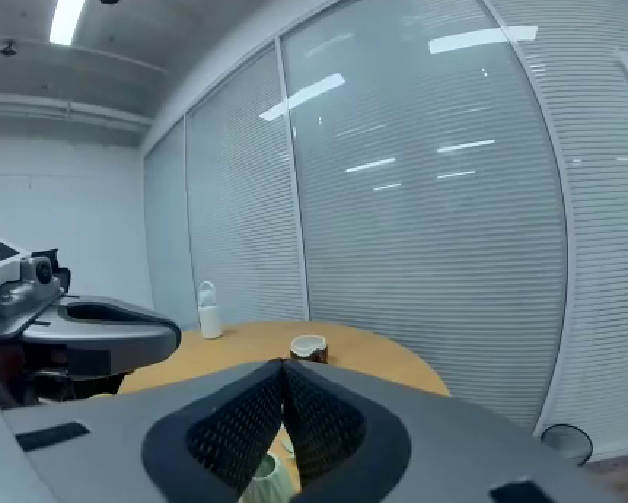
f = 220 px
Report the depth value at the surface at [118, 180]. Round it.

75 inches

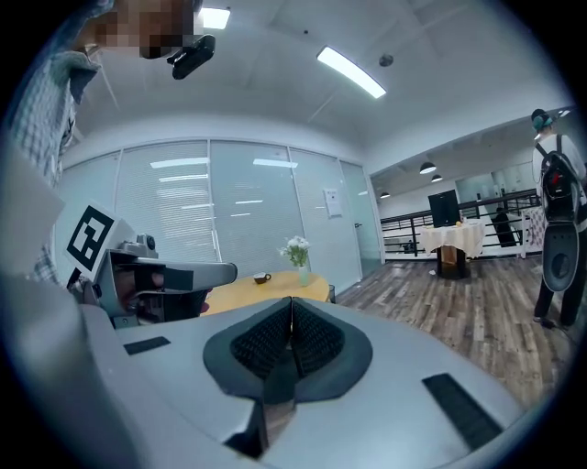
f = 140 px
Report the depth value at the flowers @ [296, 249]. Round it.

33 inches

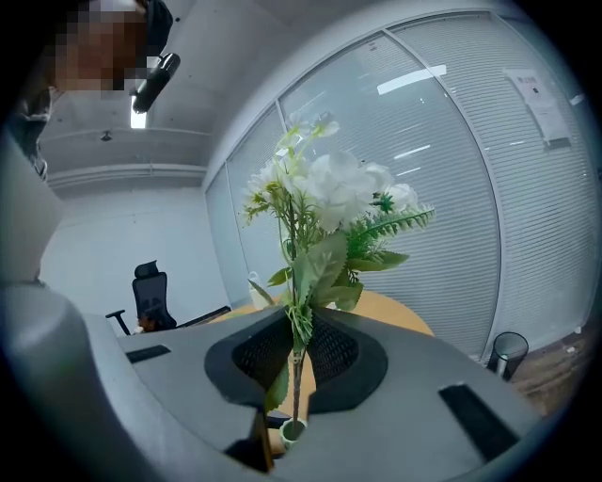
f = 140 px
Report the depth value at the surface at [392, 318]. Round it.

16 inches

